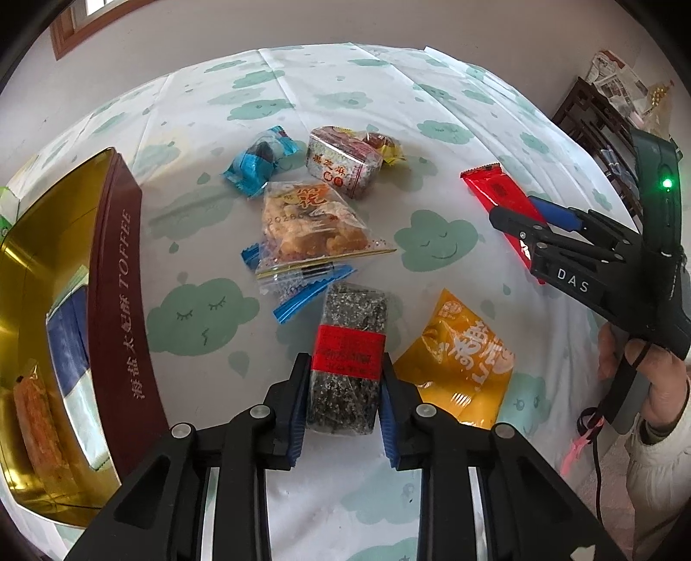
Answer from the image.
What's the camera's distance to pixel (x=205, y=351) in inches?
It's about 4.9 in away.
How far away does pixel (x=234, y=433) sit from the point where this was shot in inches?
Looks like 2.6 in.
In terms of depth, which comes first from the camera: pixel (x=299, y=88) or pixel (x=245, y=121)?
I'd say pixel (x=245, y=121).
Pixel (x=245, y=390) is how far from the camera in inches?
It's roughly 4.7 in from the lens.
